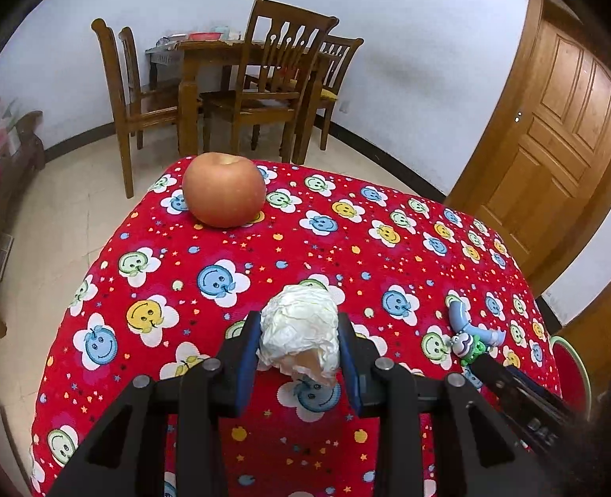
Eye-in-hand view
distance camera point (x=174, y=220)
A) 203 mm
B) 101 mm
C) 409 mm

A)

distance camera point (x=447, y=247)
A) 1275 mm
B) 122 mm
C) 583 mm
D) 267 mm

D)

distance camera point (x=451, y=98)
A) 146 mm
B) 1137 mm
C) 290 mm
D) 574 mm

B)

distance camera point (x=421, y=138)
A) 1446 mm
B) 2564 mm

A)

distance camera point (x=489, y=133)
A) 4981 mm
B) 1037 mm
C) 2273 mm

B)

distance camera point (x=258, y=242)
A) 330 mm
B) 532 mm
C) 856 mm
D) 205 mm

D)

